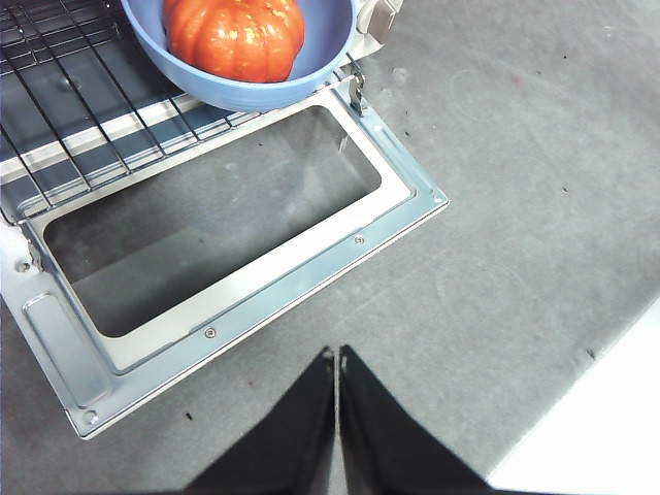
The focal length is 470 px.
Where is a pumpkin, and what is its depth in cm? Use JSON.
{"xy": [241, 40], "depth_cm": 28.1}
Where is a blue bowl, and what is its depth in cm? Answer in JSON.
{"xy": [328, 18], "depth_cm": 32.5}
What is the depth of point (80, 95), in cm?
34.3
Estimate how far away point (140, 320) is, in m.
0.320
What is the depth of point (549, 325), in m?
0.396
